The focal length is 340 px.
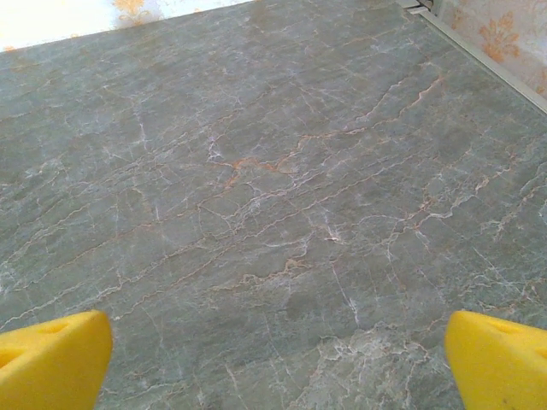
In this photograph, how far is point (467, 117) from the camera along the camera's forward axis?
0.23m

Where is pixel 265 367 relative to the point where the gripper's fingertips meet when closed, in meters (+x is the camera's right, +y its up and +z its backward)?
(-0.005, -0.037, -0.051)

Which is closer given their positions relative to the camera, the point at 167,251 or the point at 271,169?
the point at 167,251

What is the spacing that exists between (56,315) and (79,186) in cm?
9.1

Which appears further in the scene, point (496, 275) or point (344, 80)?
point (344, 80)

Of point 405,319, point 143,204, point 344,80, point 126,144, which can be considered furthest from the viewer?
point 344,80

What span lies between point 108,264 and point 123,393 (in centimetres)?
6.9

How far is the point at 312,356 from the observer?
0.476 ft

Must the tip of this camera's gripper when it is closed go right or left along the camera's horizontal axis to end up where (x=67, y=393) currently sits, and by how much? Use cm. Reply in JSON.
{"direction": "left", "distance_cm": 4.8}

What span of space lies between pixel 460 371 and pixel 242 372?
8.9 centimetres

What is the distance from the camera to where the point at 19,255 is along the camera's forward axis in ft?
0.63

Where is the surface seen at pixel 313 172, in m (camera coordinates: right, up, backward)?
(0.023, 0.019, -0.213)

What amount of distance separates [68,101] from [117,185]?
0.430 feet

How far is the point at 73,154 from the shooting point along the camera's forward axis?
0.805ft

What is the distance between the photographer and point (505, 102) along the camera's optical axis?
9.38 inches

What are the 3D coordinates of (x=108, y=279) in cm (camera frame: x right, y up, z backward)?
(-9.0, -4.1, -17.7)

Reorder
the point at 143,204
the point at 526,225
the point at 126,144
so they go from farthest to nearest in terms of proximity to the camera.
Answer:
1. the point at 126,144
2. the point at 143,204
3. the point at 526,225

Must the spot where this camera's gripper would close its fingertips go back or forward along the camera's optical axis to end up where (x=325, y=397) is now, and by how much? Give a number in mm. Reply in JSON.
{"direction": "forward", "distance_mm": 42}

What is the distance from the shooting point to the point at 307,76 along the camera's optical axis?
0.922 feet

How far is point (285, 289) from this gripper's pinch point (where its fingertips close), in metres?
0.07

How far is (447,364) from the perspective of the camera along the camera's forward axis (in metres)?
0.14

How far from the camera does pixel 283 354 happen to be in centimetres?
14.7

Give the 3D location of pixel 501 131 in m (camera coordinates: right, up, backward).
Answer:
(0.149, 0.047, -0.220)

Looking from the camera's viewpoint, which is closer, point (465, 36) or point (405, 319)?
point (405, 319)

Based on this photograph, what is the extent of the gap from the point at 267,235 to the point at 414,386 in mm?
98

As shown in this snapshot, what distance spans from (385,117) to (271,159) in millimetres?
89

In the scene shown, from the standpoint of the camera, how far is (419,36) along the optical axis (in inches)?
12.06
